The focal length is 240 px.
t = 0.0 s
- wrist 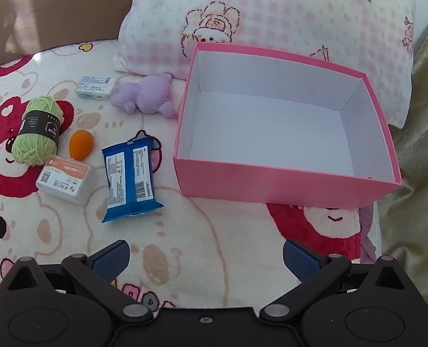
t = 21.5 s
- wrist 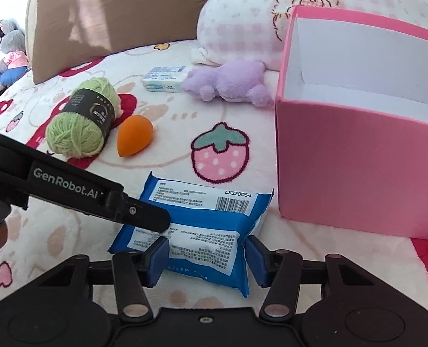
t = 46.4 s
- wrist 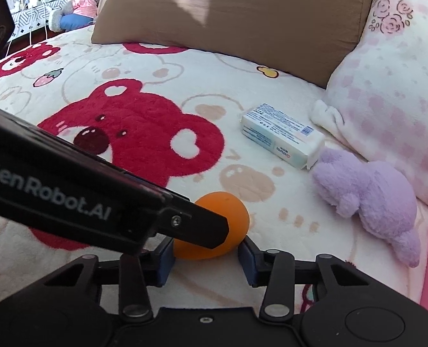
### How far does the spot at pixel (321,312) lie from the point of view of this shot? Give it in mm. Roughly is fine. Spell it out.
Fifty-two millimetres.

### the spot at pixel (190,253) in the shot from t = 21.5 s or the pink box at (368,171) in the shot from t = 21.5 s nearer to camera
The pink box at (368,171) in the shot from t = 21.5 s.

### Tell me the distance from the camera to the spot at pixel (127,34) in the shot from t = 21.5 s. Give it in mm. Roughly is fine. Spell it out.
Four hundred eighty millimetres.

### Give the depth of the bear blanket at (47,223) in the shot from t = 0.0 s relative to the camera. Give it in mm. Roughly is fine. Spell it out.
Two hundred ninety-six millimetres.

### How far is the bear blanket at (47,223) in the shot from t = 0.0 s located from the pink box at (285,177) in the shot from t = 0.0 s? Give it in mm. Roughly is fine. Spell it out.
Three hundred forty-two millimetres.

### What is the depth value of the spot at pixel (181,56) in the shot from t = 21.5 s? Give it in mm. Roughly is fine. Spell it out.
Four hundred three millimetres.

